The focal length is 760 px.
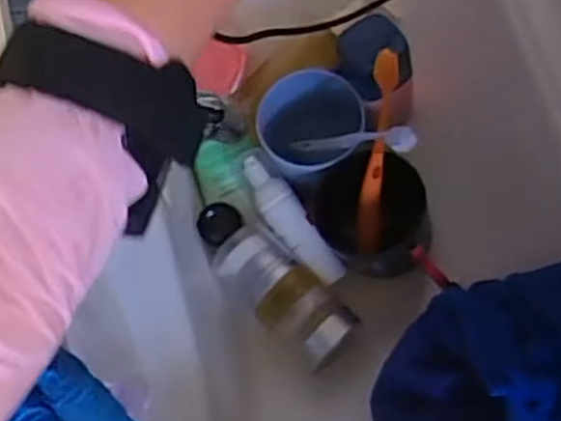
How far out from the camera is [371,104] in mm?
608

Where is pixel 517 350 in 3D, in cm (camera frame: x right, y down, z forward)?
(14.7, 8.7, 46.4)

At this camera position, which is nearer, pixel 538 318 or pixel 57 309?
pixel 57 309

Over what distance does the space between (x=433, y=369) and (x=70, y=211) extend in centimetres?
34.7

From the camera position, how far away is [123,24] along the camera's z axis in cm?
24.7

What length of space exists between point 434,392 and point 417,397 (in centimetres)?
1.2

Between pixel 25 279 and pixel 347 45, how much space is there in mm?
420

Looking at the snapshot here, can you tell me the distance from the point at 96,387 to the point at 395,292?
0.387 meters

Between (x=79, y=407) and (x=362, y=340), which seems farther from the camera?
(x=362, y=340)

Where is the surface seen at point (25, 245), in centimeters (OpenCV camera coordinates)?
(-7.8, 1.1, 23.7)

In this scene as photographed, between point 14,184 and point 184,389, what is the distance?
1.027 feet

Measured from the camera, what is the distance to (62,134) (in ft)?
0.778

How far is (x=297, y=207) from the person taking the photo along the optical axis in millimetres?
622

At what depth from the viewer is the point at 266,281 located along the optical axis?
590mm

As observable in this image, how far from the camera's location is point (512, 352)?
0.466m

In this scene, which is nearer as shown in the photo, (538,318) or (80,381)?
(80,381)

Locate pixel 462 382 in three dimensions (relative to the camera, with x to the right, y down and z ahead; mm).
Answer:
(124, 118, 515)

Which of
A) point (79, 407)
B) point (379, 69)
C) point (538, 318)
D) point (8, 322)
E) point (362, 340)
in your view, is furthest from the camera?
point (362, 340)

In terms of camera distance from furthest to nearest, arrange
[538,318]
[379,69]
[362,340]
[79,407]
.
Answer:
[362,340] → [379,69] → [538,318] → [79,407]

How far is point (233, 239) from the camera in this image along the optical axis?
0.605 meters

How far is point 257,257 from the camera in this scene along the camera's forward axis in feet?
1.971

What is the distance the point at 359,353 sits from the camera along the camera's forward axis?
598 millimetres

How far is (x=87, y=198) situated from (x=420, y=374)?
343 mm
